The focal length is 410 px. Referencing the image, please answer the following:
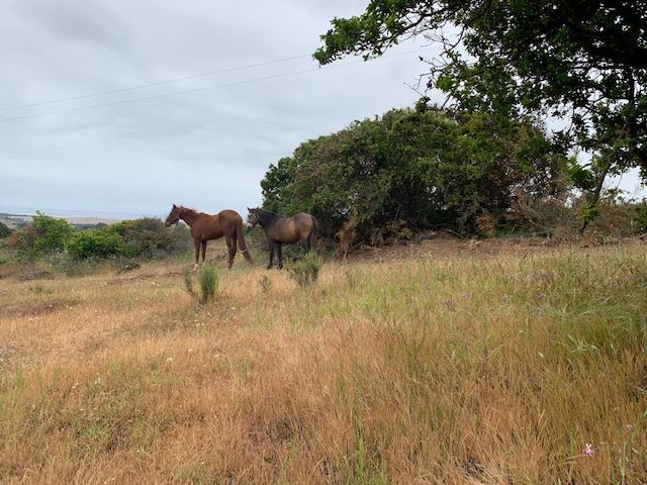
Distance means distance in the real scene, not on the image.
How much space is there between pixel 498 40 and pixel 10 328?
7229 millimetres

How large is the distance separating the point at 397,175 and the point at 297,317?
444 inches

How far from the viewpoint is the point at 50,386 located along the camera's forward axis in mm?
3215

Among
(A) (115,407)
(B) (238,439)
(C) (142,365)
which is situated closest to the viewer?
(B) (238,439)

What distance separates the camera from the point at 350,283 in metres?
6.62

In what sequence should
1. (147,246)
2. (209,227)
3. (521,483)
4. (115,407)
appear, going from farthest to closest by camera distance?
(147,246), (209,227), (115,407), (521,483)

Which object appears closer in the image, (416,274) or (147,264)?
(416,274)

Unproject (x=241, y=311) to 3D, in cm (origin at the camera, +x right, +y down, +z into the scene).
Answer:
(-120, 101, 594)

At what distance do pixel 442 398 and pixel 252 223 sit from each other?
12.5 metres

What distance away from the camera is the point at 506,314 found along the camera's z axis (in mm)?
3148

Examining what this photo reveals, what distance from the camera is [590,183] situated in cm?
303

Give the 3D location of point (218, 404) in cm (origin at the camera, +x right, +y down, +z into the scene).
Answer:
(-70, 109, 275)

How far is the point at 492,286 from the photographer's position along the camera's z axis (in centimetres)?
451

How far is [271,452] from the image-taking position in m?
2.22

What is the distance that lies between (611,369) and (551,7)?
8.95 ft

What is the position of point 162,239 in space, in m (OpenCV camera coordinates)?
(-9.24, -0.14, 23.39)

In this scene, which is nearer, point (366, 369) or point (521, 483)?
point (521, 483)

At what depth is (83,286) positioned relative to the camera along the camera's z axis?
37.4 ft

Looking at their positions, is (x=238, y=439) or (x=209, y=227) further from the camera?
(x=209, y=227)

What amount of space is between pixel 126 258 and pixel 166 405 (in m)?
21.0

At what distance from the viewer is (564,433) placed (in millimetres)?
1759

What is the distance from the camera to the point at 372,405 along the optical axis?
7.48 feet

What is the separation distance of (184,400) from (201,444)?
647mm
